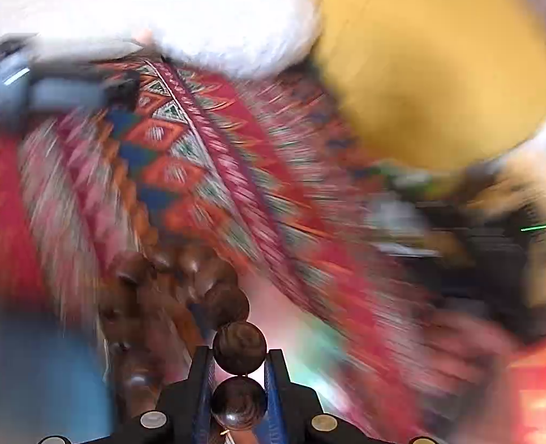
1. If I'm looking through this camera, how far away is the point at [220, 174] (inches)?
8.5 in
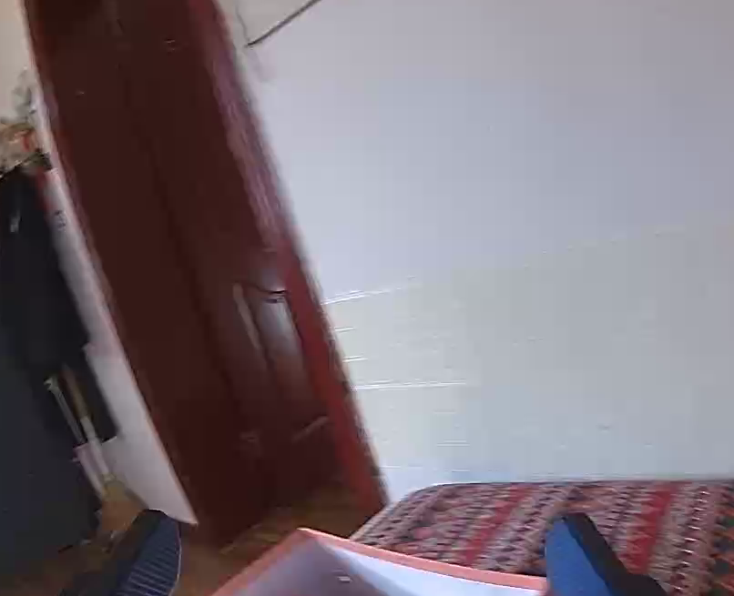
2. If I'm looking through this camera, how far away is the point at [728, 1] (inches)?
19.9 in
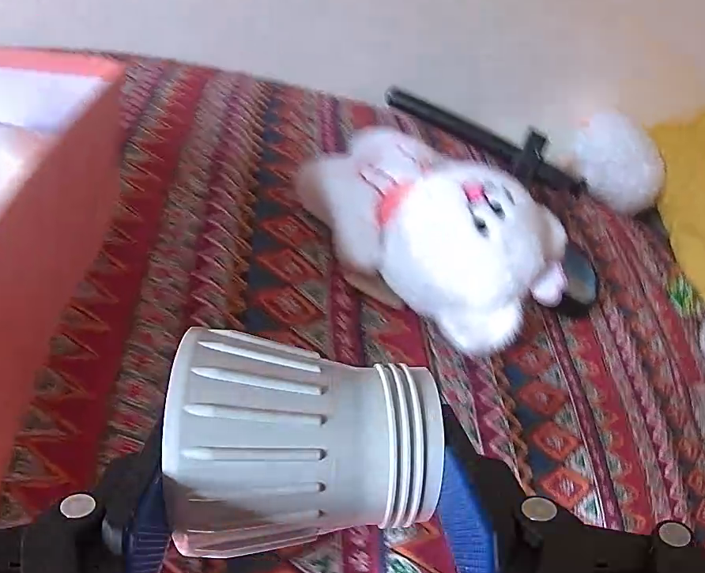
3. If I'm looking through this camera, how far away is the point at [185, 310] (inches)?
9.9 in
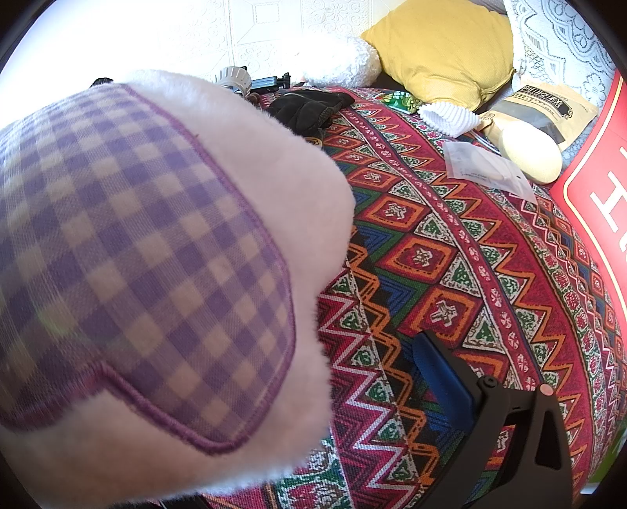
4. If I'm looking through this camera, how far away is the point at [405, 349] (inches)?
3.8 in
